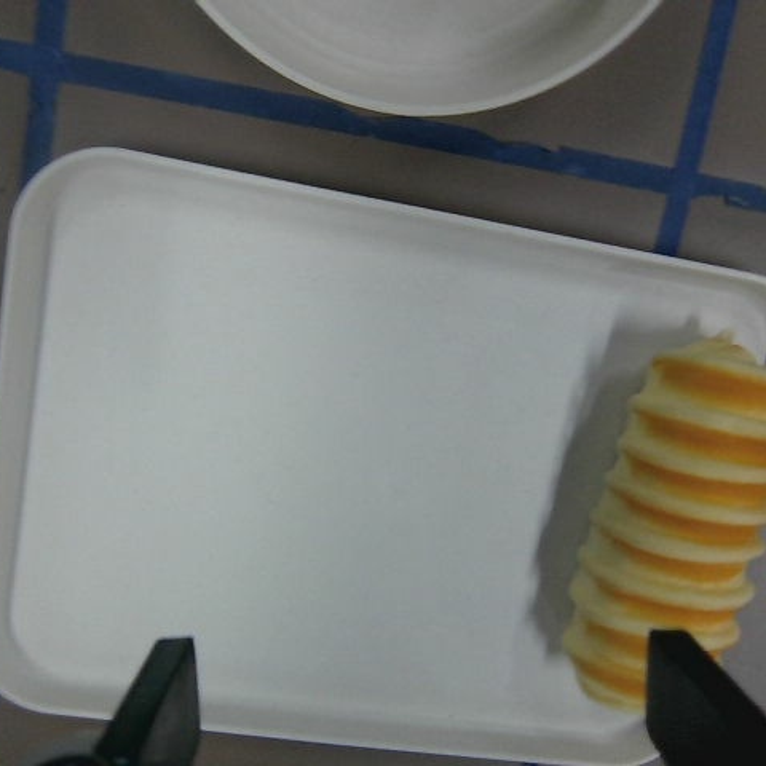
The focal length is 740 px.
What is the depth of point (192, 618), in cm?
30.7
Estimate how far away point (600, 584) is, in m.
0.284
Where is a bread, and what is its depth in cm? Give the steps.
Position in the image: (683, 509)
Edges: (623, 707), (738, 345)
Span in the image = sqrt((738 - 623)**2 + (707 - 345)**2) = 380 px
Real span ~ 14.2 cm
Depth = focal length * real span / span in the image = 740 * 14.2 / 380 = 27.7 cm
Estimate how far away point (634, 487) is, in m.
0.278
